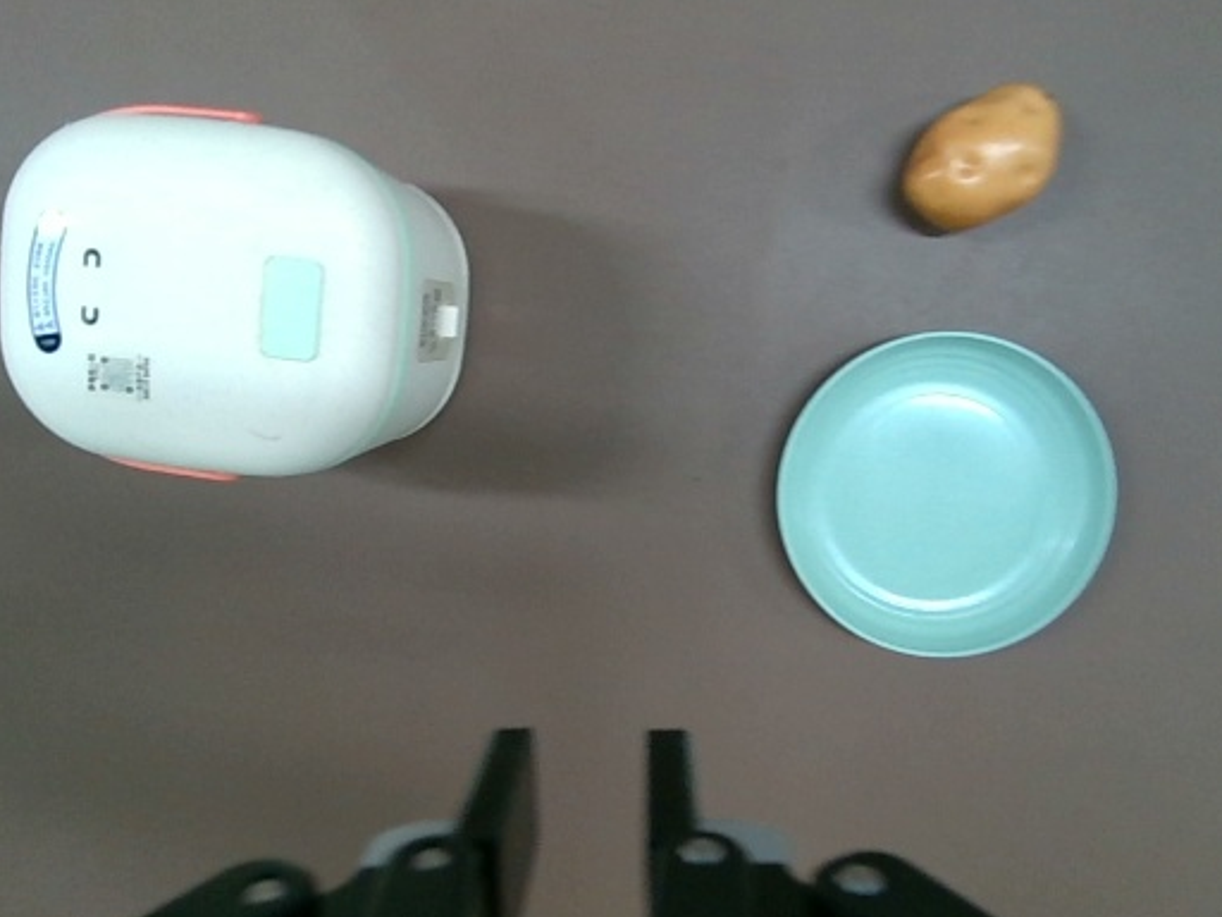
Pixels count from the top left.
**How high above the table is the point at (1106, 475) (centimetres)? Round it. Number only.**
2

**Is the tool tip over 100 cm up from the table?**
no

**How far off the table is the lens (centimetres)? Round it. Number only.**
58

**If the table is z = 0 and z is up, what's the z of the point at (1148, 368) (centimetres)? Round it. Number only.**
0

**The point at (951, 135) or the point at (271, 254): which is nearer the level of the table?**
point at (951, 135)

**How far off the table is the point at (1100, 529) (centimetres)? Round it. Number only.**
2

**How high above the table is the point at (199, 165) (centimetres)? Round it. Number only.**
18

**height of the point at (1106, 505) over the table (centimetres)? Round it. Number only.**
2

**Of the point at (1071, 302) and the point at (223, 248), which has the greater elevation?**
point at (223, 248)

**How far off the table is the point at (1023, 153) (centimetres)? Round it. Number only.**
5

